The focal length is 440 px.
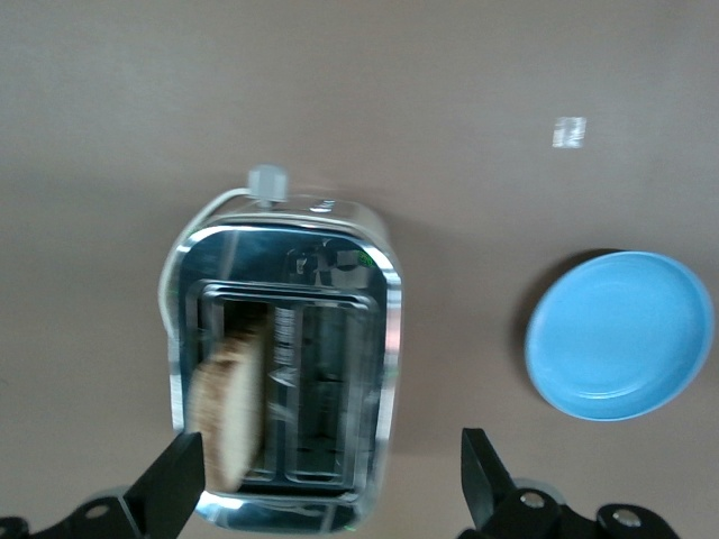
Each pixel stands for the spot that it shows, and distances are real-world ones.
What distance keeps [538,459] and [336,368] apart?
1.179 feet

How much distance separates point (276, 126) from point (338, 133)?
61mm

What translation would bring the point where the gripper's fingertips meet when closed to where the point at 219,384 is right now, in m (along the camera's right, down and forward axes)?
(-0.077, 0.004, 0.098)

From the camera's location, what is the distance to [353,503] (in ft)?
1.080

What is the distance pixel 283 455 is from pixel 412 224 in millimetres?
254

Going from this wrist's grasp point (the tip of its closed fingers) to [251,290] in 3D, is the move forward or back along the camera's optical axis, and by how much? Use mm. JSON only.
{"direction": "forward", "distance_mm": 117}

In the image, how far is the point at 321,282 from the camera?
280 millimetres

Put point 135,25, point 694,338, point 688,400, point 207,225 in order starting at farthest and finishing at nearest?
point 688,400
point 694,338
point 135,25
point 207,225

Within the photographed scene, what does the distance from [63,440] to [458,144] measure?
1.863ft

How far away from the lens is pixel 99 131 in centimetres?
42.5

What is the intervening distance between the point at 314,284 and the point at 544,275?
29.7 centimetres

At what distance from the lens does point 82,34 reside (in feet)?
1.321

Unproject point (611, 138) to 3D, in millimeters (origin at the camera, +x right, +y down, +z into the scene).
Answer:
(250, -137, 434)

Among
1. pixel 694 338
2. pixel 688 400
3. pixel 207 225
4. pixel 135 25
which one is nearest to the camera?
pixel 207 225

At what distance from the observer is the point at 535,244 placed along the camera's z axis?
0.461 metres

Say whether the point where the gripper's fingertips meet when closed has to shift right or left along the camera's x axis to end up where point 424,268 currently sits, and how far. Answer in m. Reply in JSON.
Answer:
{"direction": "right", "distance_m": 0.075}

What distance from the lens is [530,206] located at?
1.479ft

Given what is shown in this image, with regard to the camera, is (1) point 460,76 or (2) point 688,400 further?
(2) point 688,400

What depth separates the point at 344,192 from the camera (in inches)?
17.49

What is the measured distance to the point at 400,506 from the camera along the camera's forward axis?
0.549 metres

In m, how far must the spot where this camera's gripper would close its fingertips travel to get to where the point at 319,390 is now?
0.157

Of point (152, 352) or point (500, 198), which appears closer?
point (500, 198)

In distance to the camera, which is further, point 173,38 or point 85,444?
point 85,444

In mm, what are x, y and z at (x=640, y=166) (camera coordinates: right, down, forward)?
(284, -110, 442)

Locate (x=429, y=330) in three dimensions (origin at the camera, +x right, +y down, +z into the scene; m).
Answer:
(0.074, 0.063, 0.485)

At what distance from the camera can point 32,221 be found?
447 millimetres

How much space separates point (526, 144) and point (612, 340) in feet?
0.788
